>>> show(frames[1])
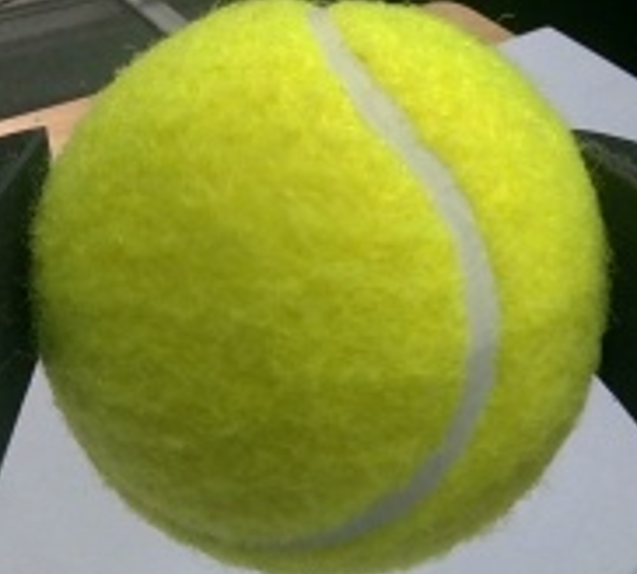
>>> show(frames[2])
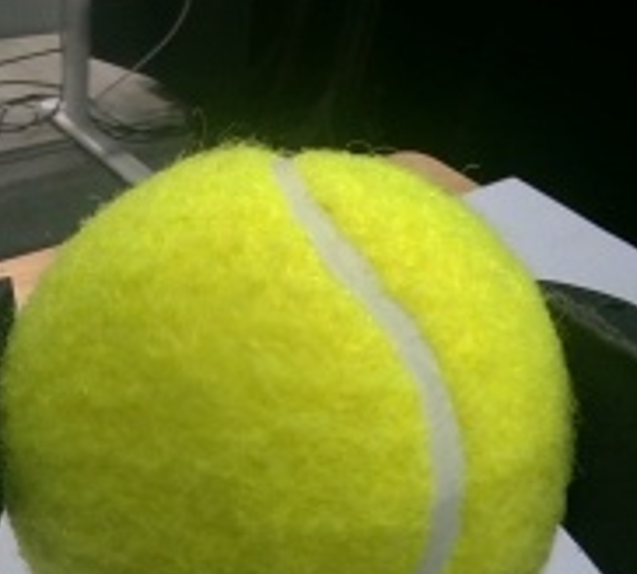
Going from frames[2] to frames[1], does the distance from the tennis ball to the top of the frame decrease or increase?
decrease
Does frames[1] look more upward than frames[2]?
no
